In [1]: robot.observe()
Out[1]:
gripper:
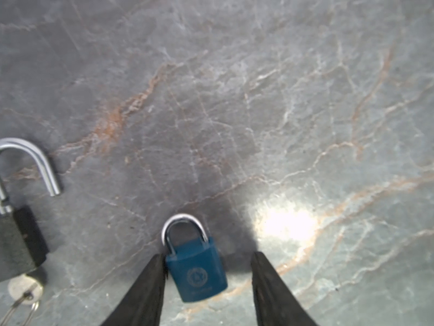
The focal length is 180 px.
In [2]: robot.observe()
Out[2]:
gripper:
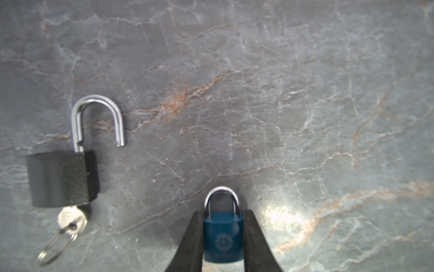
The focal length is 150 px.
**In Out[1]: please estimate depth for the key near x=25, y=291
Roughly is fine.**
The key near x=25, y=291 has a depth from the camera of 9 cm.

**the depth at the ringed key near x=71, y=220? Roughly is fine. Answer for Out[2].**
The camera sees the ringed key near x=71, y=220 at a depth of 9 cm.

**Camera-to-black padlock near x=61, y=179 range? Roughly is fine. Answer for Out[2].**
The distance between the lens and the black padlock near x=61, y=179 is 8 cm.

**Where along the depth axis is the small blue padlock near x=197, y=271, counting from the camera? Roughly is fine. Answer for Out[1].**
By my estimate, the small blue padlock near x=197, y=271 is 9 cm from the camera.

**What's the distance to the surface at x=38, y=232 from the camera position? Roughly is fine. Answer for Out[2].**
The surface at x=38, y=232 appears at a camera distance of 10 cm.

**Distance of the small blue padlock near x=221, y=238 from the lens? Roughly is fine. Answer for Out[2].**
The camera is separated from the small blue padlock near x=221, y=238 by 8 cm.

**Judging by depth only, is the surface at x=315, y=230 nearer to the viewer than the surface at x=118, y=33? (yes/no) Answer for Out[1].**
No.

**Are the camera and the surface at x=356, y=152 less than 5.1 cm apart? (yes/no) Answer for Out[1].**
No.

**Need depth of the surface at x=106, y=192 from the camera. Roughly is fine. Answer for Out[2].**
The estimated depth of the surface at x=106, y=192 from the camera is 10 cm.

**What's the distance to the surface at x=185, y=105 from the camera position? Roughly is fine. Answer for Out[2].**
The camera sees the surface at x=185, y=105 at a depth of 9 cm.

